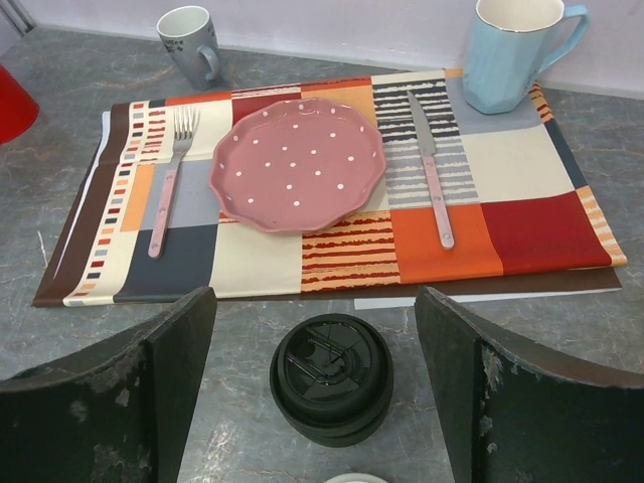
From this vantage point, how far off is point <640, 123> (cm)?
43.5 centimeters.
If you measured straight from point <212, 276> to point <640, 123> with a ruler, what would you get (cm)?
49.6 centimeters.
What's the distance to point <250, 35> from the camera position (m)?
0.609 meters.
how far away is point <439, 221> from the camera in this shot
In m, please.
0.387 meters.
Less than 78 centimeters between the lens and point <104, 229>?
Yes.
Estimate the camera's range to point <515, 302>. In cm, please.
34.5 centimeters.
